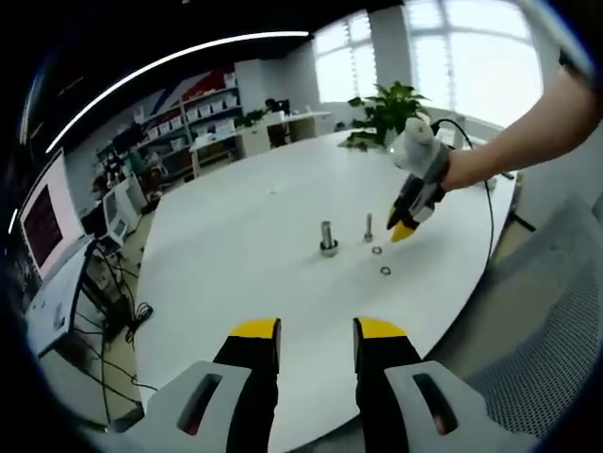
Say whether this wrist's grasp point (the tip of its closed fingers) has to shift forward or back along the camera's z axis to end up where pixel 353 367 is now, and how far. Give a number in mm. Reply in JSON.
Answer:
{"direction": "forward", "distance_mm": 85}

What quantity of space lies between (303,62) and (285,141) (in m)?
2.233

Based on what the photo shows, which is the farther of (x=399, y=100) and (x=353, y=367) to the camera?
(x=399, y=100)

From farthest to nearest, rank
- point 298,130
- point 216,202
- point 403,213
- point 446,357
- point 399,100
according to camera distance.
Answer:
point 298,130, point 399,100, point 216,202, point 403,213, point 446,357

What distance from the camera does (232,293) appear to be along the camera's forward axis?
332mm

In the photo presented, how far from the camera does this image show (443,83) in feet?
4.945

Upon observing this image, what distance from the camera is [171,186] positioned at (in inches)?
143.12

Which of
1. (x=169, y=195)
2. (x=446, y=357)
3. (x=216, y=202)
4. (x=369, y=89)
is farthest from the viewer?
(x=369, y=89)

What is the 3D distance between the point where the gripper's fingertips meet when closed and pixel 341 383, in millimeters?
160

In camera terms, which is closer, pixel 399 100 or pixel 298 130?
pixel 399 100

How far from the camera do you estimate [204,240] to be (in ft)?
1.558

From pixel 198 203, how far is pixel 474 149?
827 mm

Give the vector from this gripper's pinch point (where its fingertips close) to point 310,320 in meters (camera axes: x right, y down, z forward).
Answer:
(-0.002, 0.082, 0.151)

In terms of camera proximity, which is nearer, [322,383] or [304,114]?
[322,383]

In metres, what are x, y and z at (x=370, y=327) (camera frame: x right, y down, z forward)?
(0.029, 0.049, 0.090)

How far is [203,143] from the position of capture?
2.536 metres

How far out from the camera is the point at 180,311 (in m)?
0.300

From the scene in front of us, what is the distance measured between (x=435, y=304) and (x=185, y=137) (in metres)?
5.712

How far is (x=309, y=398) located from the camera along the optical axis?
0.595 ft

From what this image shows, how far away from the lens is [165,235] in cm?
53.2

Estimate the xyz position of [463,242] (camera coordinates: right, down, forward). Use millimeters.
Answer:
(326, 25, 347)

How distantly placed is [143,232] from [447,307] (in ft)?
12.201

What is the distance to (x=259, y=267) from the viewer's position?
37.6 cm

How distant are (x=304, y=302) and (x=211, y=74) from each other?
5.957 m

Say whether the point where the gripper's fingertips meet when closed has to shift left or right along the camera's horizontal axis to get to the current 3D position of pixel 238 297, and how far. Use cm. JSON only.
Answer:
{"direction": "left", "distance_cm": 12.9}

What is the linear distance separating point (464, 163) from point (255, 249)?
420 mm

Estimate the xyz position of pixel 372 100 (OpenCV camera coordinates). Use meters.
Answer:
(0.318, -0.701, 0.878)
